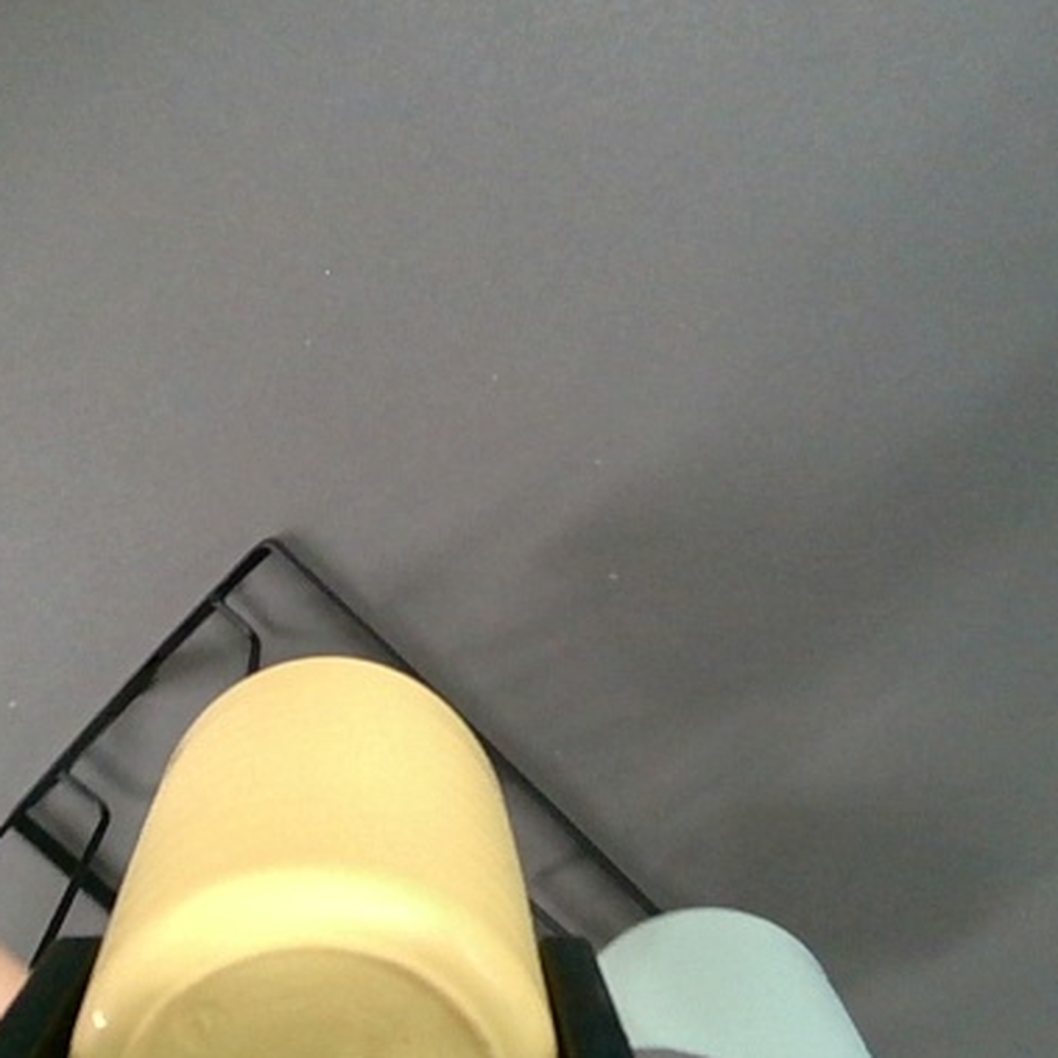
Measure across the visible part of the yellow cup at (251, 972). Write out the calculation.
Actual span ≈ 5.6 cm
Edge pixels: (96, 972), (540, 972)
Span in the image = 540 - 96 = 444 px
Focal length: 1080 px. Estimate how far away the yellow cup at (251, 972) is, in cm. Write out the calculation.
Distance from the camera = focal length · actual span / span in the image = 1080 · 5.6 / 444 = 13.6 cm
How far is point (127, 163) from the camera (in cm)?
32.7
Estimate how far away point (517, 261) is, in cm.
33.0
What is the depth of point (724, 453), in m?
0.339
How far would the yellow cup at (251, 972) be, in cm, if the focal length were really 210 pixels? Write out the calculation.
Distance from the camera = focal length · actual span / span in the image = 210 · 5.6 / 444 = 2.6 cm
